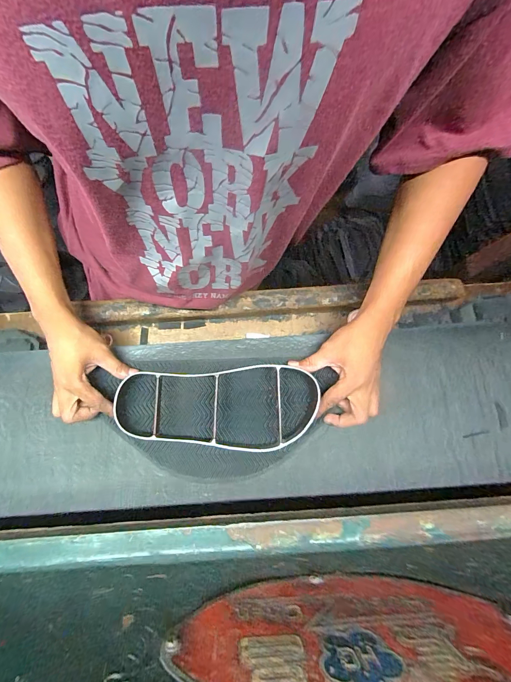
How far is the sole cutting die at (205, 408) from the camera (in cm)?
39.8
